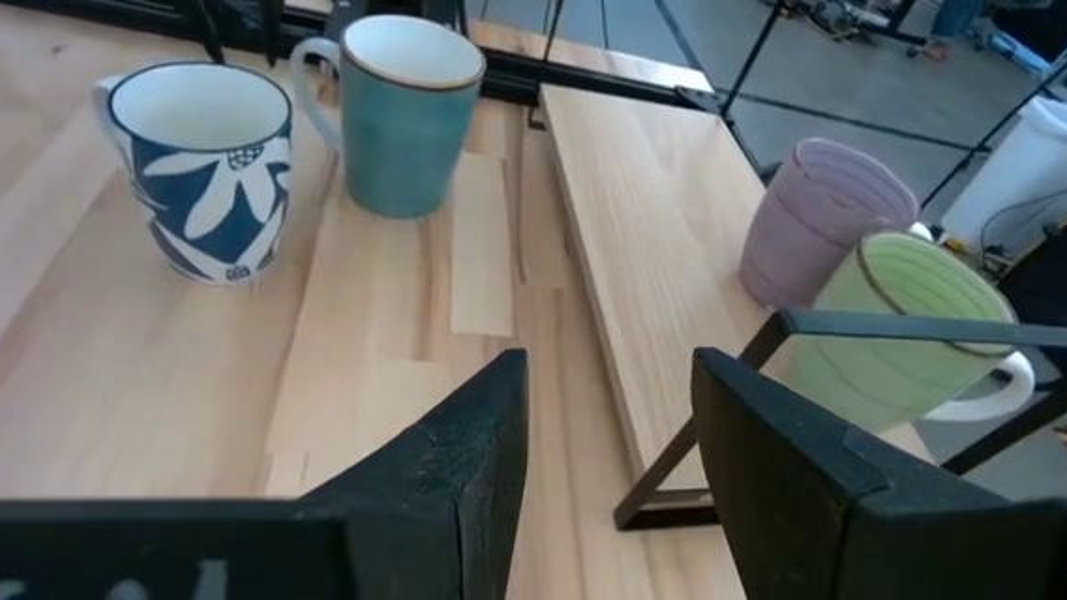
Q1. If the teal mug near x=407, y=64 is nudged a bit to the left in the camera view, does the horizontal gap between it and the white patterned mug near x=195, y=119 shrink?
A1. yes

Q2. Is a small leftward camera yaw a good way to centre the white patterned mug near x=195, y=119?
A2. yes

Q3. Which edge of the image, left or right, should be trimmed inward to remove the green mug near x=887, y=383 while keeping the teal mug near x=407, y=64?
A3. right

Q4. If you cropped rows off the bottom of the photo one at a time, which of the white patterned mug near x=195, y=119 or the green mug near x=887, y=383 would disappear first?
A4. the green mug

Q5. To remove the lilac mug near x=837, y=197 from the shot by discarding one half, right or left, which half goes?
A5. right

